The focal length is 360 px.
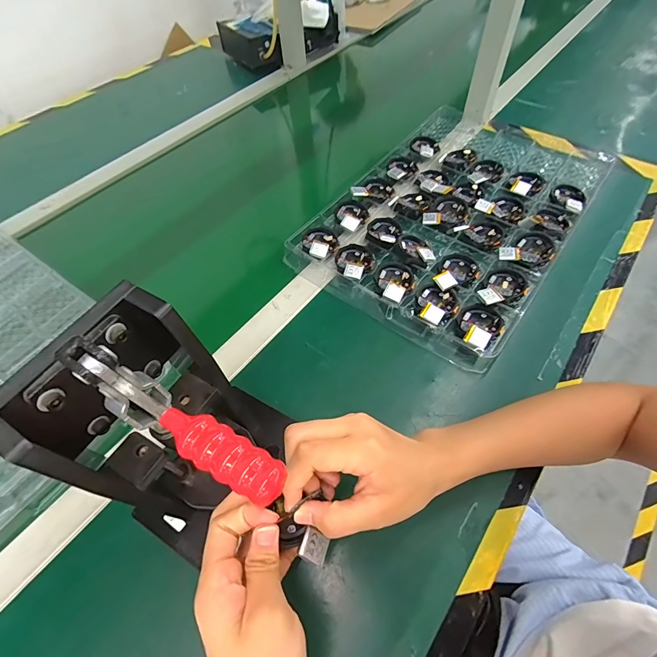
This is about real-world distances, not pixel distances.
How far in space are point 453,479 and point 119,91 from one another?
1031 mm

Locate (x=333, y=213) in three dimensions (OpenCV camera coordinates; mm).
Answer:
(8, -167, 525)

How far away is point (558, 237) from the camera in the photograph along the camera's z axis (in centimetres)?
46.9

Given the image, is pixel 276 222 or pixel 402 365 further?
pixel 276 222

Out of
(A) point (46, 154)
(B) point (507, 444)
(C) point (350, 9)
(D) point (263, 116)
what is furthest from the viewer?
(C) point (350, 9)

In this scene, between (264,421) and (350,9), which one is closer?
(264,421)

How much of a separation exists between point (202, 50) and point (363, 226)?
0.813 metres

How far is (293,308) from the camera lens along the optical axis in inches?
17.37

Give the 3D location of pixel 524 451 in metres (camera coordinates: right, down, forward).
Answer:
(0.156, 0.098, 0.280)

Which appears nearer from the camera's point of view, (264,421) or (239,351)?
(264,421)

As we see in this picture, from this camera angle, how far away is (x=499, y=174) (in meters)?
0.542

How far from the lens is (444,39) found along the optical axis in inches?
46.01

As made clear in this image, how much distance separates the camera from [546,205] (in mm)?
508

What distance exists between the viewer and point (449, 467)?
10.07 inches

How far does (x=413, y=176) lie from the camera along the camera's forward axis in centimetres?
55.9

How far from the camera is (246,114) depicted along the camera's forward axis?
0.897 metres

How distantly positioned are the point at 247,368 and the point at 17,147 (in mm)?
749

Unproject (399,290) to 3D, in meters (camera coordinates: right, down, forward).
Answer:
(0.085, -0.045, 0.427)

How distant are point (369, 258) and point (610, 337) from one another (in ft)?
3.924

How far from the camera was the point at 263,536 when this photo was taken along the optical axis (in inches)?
8.50

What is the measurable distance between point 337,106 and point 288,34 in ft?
0.889

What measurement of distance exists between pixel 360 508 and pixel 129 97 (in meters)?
0.974

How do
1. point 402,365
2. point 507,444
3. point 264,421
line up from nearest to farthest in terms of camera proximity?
point 507,444
point 264,421
point 402,365
